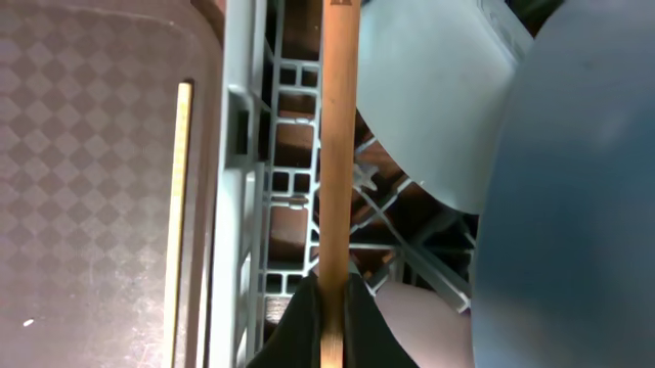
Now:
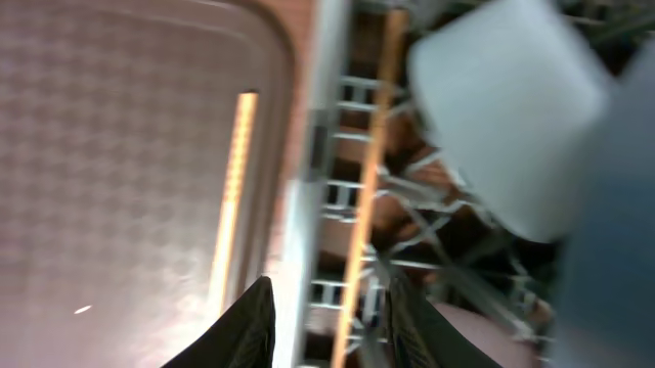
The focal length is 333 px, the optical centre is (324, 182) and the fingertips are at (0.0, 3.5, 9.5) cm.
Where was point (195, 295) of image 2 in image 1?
[147, 297]
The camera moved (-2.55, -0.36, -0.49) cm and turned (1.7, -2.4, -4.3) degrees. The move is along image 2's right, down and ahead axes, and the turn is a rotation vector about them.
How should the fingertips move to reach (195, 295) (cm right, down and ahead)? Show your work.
Same point in image 1: (147, 297)
Lens distortion: small
With the camera's turn undone = (147, 297) rotated by (-1.7, 2.4, 4.3) degrees = (155, 293)
Parallax in x = 155 − 195 = -40 px
Pixels from centre = 155 − 324 = -169 px
Depth = (focal length × move right − pixels from centre × move ahead) ÷ parallax = (333 × (-2.55) − (-169) × (-0.49)) ÷ (-40) = (-849.15 − 82.81) ÷ (-40) = -931.96 ÷ (-40) = 23.3 cm
Right of the camera = (x − centre x) × depth ÷ focal length = (195 − 324) × 23.3 ÷ 333 = -9.0 cm
Down from the camera = (y − centre y) × depth ÷ focal length = (295 − 182) × 23.3 ÷ 333 = 7.9 cm
From the fingertips = (right, down, depth) − fingertips = (-9.0, 7.9, 23.3) − (0.0, 3.5, 9.5) = (-9.0, 4.4, 13.8) cm
Between the fingers? no
